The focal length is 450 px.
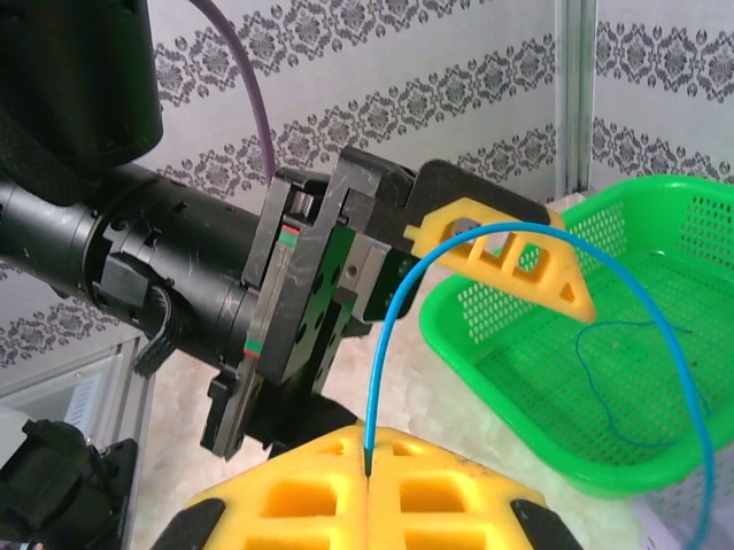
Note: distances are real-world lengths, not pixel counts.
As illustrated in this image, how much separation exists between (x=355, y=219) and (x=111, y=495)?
1.657ft

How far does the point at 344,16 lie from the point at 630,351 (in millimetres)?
513

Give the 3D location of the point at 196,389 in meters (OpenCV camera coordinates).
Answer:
(-0.225, 0.152, 0.594)

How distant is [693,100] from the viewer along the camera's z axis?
0.52 m

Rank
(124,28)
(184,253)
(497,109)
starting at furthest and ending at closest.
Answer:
(497,109), (184,253), (124,28)

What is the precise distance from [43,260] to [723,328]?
1.851 feet

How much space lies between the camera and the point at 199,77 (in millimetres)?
556

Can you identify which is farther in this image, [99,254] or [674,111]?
[674,111]

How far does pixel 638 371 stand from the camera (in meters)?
0.44

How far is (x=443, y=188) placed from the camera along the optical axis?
0.12 metres

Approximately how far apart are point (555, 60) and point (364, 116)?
29.8 centimetres

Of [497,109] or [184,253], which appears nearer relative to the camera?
[184,253]

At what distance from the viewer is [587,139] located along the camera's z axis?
71.3 cm

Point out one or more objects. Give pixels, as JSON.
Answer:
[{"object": "blue cable", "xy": [379, 357]}]

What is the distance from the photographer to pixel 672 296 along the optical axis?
504 millimetres

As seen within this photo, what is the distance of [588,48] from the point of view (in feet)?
2.09

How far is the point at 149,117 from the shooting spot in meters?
0.14

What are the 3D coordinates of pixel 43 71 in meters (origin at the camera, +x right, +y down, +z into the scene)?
(-0.079, -0.049, 0.109)
